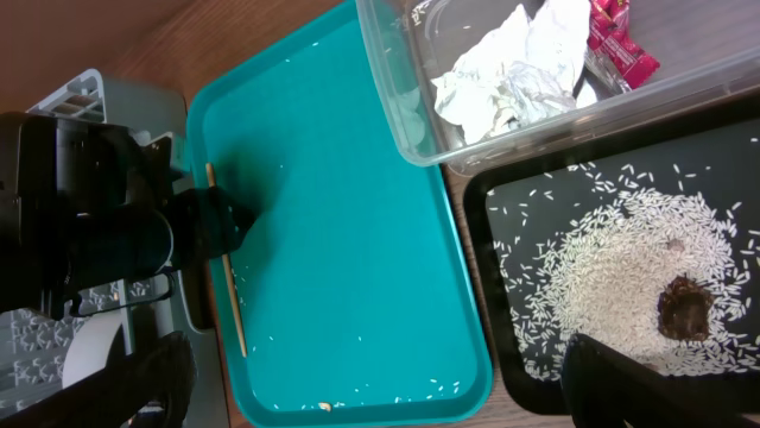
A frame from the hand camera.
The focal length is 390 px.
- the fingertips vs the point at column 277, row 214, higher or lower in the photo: lower
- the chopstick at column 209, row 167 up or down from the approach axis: down
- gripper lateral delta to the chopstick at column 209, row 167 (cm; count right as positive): -21.2
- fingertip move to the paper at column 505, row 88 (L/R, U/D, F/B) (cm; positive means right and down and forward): (+9.7, -3.5, +23.6)
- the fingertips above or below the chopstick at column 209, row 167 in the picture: below
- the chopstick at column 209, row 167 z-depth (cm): 48.1
